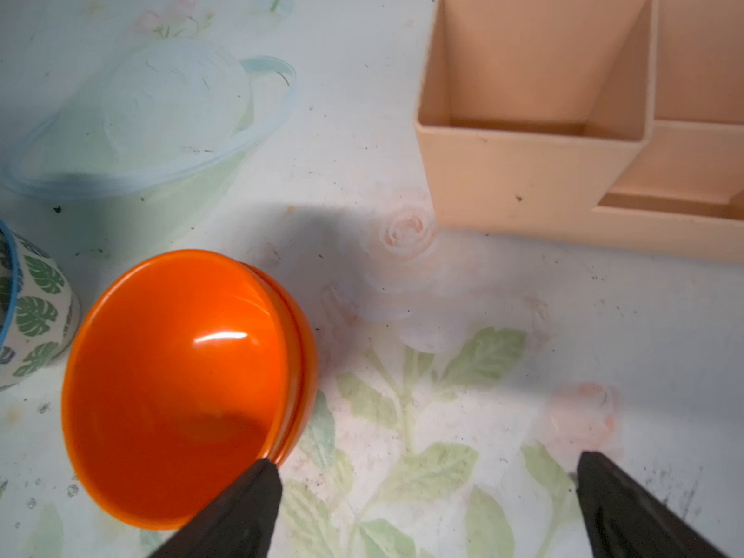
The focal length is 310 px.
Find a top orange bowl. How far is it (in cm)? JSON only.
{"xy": [175, 390], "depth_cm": 17.8}
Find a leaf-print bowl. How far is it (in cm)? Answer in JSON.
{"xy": [51, 318], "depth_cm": 21.5}
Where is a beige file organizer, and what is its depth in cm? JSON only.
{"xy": [696, 173], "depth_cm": 16.4}
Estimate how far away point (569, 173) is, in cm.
13.1
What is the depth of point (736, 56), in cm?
13.2
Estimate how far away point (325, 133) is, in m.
0.245
